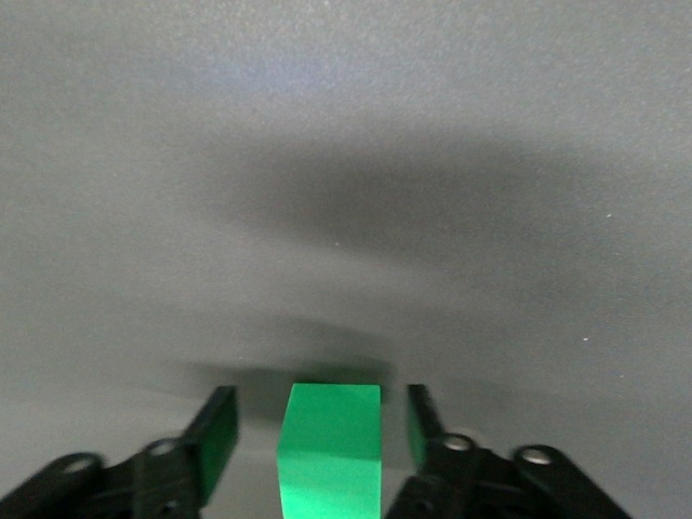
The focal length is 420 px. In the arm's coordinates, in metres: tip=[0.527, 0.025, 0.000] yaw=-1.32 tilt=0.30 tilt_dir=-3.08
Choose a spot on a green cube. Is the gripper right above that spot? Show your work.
Green cube: at (332, 449)
Where the gripper would land: (323, 422)
Gap right in the picture ≈ 0.007 m
Gap up in the picture ≈ 0.015 m, after correcting for the viewing angle (in raw pixels, the point is below the landing spot)
Picture right, in the arm's axes = (cos(yaw), sin(yaw)) = (cos(-1.32), sin(-1.32)) = (0.248, -0.969)
Picture up, in the arm's axes = (-sin(yaw), cos(yaw)) = (0.969, 0.248)
Move = gap right × picture right + gap up × picture up = 0.007 × (0.248, -0.969) + 0.015 × (0.969, 0.248) = (0.016, -0.003) m
New position = tip + move = (0.527, 0.025) + (0.016, -0.003) = (0.543, 0.022) m
Distance to move = √(0.016² + (-0.003)²) = 0.016 m
Lined up (within 0.02 m)? 0.016 < 0.02, so yes
